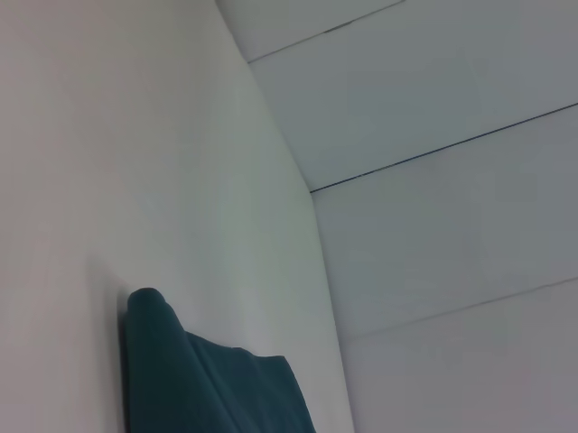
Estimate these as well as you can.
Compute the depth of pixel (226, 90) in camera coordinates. ~75.6 cm
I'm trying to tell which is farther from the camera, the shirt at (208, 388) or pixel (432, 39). Pixel (432, 39)
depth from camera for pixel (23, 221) ~26.8 cm
